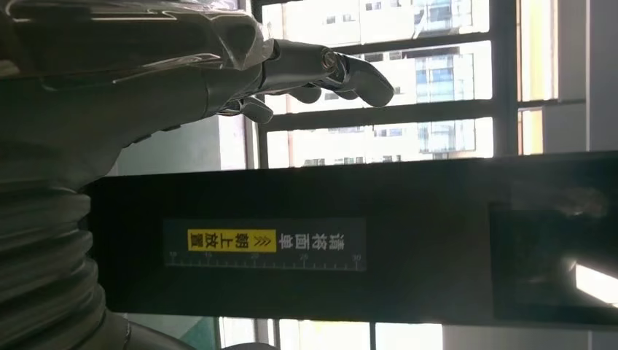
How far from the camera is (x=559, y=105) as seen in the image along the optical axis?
225.2 cm

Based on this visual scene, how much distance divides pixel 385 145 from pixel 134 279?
8.865 feet

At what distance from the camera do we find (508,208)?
0.865 feet

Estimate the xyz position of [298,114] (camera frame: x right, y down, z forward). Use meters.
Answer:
(-0.115, -0.618, 3.041)

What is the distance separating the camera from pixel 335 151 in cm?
297.8

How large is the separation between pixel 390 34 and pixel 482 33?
0.740 m

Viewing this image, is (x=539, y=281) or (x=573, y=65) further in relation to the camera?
(x=573, y=65)

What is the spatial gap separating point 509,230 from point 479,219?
0.025 metres

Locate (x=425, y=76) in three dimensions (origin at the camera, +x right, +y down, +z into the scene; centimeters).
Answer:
(101.0, -88.3, 273.0)

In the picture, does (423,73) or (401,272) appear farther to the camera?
(423,73)

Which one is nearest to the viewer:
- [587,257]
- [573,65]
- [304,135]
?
[587,257]

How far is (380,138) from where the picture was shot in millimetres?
2867

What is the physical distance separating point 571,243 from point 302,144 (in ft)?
9.322

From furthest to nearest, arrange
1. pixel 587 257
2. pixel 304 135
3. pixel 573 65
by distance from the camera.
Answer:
pixel 304 135
pixel 573 65
pixel 587 257

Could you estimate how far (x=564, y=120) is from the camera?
224.6 centimetres

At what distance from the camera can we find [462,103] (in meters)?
2.639

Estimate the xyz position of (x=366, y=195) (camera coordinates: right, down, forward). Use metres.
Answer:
(0.052, 0.016, 0.289)

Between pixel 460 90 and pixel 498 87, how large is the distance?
0.277m

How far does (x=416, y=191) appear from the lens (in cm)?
27.9

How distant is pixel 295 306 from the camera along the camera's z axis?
11.99 inches

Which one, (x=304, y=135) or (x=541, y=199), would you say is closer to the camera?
(x=541, y=199)

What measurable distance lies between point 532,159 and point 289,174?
21.1 cm

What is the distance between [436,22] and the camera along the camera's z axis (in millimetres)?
2652
